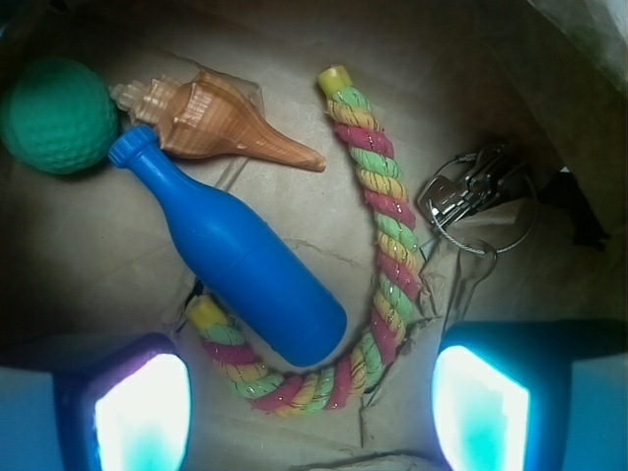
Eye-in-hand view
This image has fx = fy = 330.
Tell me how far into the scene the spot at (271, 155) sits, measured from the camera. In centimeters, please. Around 13.3 centimeters.
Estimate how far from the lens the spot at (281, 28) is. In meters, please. Around 0.127 meters.
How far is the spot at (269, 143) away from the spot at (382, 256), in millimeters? Around 70 millimeters.
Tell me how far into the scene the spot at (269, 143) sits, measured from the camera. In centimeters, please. Around 13.0 centimeters.
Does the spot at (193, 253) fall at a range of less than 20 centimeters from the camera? Yes.
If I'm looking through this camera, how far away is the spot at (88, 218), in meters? Around 0.126 meters.
